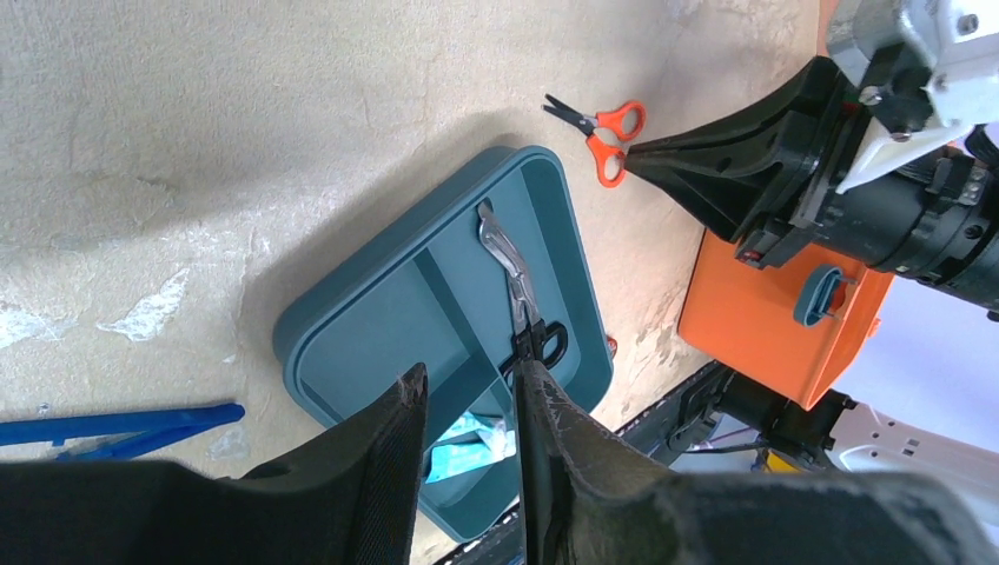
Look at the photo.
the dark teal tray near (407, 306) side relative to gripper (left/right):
left
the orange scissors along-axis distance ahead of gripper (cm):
19
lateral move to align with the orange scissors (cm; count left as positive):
-7
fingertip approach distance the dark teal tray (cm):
8
